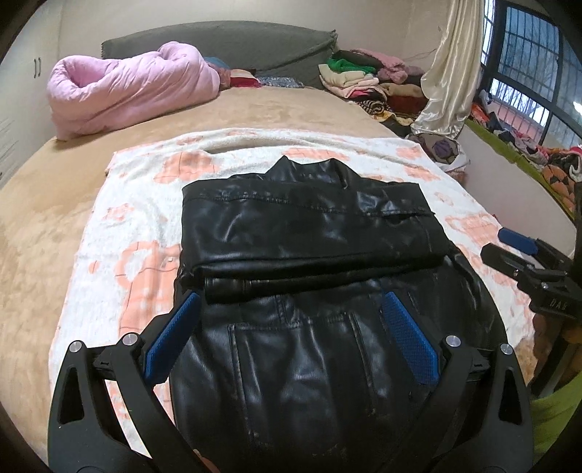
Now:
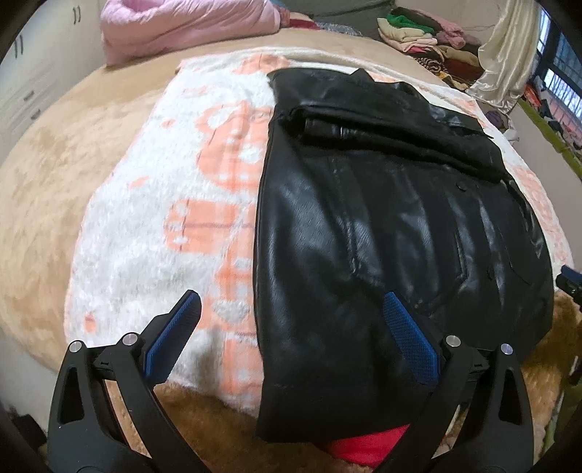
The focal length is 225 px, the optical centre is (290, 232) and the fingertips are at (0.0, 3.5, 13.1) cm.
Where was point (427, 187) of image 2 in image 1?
[337, 333]
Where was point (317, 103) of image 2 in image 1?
[216, 257]
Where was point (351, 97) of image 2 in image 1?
[258, 229]
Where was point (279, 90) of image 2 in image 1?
[183, 231]
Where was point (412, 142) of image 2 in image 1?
[327, 272]
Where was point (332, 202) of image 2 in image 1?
[228, 384]
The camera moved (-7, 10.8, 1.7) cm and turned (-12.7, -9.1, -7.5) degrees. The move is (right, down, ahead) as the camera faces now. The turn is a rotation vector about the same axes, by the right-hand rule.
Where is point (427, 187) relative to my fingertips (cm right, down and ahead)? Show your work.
Match in image 1: (337, 333)
Lens distortion: too large to triangulate
Depth ≈ 19.4 cm
Right of the camera ≈ 13.8 cm
Down from the camera ≈ -4.6 cm
From the fingertips = (right, down, depth) − fingertips = (13.8, -4.6, 19.4) − (0.0, 3.5, 13.1) = (13.8, -8.1, 6.3) cm
Between the fingers? no
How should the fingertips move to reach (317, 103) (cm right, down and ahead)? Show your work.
Match in image 1: (216, 257)
Lens distortion: too large to triangulate
Depth ≈ 21.7 cm
Right of the camera ≈ 3.0 cm
Down from the camera ≈ -14.2 cm
From the fingertips = (right, down, depth) − fingertips = (3.0, -14.2, 21.7) − (0.0, 3.5, 13.1) = (3.0, -17.7, 8.6) cm
Between the fingers? no
